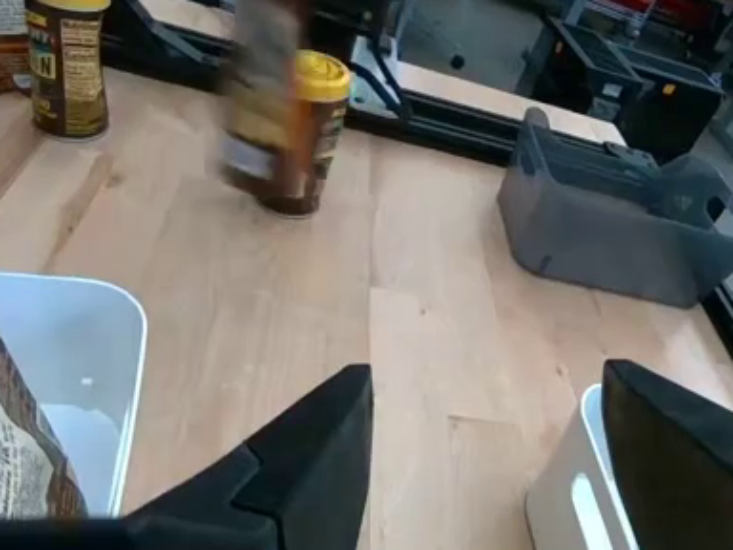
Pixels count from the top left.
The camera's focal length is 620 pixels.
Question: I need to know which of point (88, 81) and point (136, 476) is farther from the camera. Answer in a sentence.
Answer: Point (88, 81) is further away.

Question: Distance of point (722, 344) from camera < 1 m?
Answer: yes

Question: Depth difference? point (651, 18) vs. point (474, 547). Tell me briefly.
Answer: 3.787 m behind.

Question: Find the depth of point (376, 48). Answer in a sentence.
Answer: It's about 0.553 m away.

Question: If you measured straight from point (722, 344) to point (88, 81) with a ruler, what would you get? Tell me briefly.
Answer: Estimated: 0.519 m.

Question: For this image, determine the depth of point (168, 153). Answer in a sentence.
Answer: It's about 0.476 m away.

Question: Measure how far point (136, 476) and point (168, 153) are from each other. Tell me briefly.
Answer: Estimated: 0.263 m.

